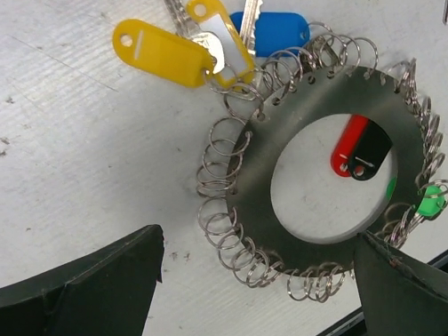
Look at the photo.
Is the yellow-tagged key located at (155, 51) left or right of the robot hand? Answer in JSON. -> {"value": "left"}
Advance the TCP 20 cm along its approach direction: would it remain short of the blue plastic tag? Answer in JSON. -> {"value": false}
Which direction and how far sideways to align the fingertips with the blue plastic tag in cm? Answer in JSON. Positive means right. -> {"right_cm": 0.9}
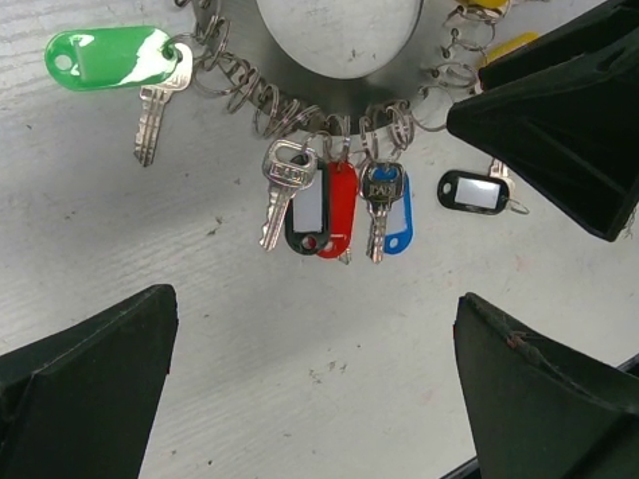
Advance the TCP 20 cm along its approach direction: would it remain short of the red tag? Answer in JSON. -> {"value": false}
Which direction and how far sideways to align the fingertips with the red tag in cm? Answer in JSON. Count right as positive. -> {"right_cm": 1.0}
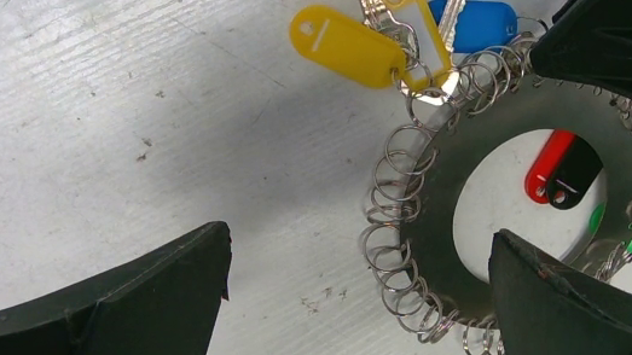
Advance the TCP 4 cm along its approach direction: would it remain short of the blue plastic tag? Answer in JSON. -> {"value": true}
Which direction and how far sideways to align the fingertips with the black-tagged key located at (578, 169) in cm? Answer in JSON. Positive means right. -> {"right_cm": 10.8}
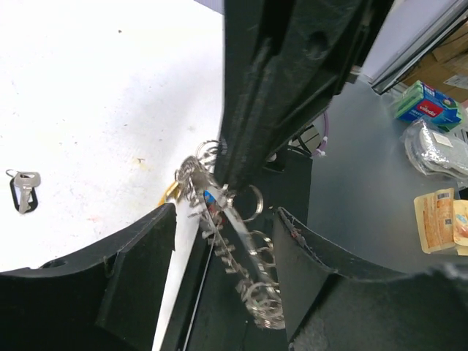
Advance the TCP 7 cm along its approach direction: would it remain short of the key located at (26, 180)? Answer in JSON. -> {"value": true}
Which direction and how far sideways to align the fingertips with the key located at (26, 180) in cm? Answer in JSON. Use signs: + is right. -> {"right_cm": -24.1}
